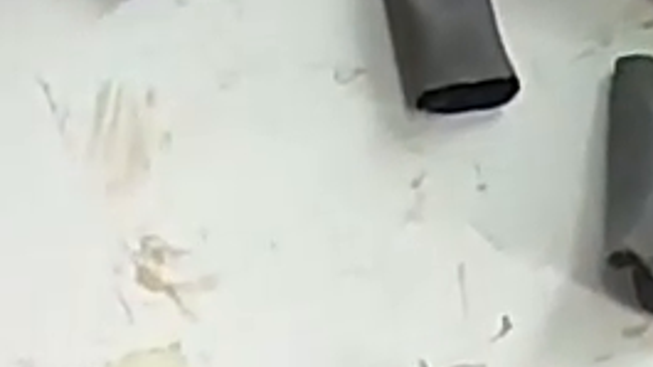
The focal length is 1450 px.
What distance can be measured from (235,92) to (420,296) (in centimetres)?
10.3

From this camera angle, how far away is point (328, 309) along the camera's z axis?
0.466 meters

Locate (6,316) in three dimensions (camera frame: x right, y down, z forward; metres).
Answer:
(-0.101, 0.042, 0.460)

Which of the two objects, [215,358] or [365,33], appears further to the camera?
[365,33]

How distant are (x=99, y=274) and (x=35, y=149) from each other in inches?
2.17

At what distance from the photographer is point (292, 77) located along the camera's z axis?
20.39 inches

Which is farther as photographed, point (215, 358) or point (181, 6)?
point (181, 6)

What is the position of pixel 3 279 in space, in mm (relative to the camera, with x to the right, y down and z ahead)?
(-103, 31, 467)

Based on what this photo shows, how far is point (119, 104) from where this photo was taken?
50.7 centimetres

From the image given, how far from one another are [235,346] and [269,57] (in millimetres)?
117

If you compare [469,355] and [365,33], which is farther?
[365,33]

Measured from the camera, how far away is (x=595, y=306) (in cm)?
46.9

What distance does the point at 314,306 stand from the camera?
1.528ft

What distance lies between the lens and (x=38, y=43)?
1.702 ft

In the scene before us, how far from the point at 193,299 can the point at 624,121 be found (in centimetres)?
16.3

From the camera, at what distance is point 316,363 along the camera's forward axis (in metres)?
0.455

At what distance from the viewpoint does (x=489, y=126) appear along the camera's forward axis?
0.507 meters

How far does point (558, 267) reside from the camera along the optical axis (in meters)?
0.475

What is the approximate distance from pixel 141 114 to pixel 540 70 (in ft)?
0.472

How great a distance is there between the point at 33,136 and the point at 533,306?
0.178m

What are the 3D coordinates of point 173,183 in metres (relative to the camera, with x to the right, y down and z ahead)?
(-0.051, 0.000, 0.490)
